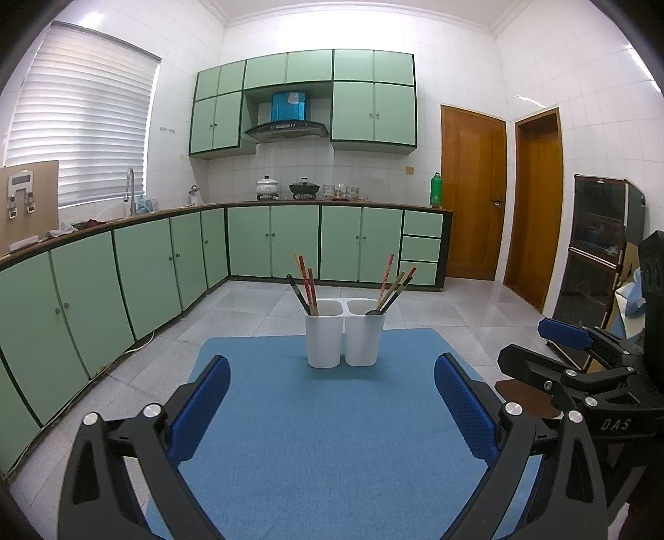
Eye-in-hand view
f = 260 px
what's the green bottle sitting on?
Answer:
The countertop, at its right end
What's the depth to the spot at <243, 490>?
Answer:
8.7 inches
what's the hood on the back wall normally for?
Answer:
Drawing out cooking smoke and fumes
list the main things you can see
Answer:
Green kitchen cabinets, a range hood, two wooden doors, a window with blinds, a blue mat, white cups holding sticks, and black gripper arms with blue pads.
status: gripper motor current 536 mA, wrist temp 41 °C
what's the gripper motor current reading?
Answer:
536 mA
